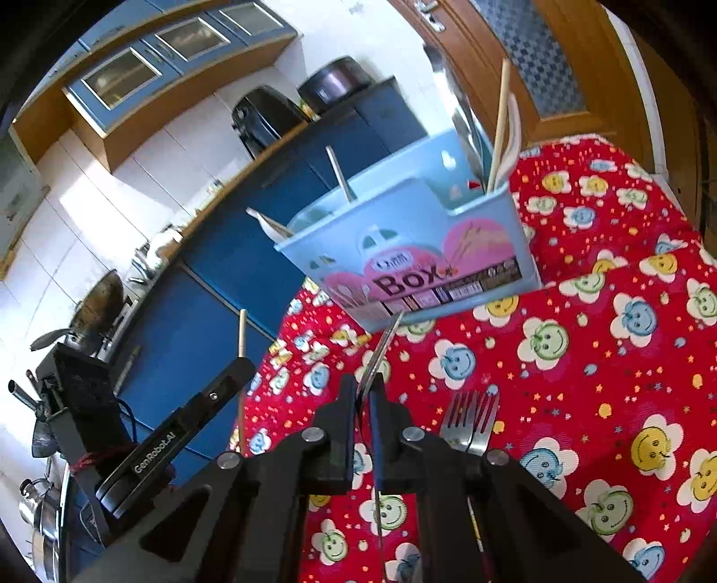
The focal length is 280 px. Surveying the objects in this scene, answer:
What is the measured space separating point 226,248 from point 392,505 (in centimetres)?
64.1

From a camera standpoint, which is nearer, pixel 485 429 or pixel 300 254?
pixel 485 429

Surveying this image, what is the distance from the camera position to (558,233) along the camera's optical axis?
8.36 inches

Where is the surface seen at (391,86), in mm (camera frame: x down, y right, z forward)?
(-1087, 156, 994)

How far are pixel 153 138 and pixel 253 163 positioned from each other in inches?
28.81

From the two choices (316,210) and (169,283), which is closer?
(316,210)

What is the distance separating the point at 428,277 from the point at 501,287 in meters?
0.061

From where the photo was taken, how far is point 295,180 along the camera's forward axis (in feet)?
2.366

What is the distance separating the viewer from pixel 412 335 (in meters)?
0.239

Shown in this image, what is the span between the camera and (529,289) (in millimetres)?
194

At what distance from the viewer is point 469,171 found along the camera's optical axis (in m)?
0.186

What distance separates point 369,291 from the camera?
0.773 ft

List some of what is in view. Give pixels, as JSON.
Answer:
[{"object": "metal fork", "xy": [381, 350]}]

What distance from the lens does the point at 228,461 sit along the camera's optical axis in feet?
0.204

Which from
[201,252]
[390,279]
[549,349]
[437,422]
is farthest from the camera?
[201,252]

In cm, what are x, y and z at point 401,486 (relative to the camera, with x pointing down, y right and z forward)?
(4.9, 1.2, 6.6)

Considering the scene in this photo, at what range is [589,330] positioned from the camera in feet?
0.453

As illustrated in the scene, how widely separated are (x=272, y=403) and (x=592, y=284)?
35.8 centimetres
